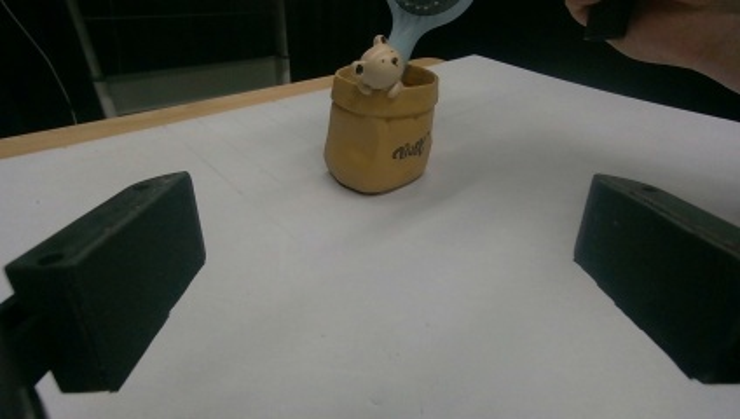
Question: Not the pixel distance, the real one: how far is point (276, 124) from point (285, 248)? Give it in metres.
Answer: 0.192 m.

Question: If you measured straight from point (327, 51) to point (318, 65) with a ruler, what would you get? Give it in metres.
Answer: 0.099 m.

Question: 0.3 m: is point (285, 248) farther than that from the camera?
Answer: No.

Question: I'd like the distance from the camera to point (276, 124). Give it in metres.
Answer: 0.380 m.

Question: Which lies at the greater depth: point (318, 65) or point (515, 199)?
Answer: Point (318, 65).

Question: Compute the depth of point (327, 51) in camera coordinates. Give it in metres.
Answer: 2.025 m.

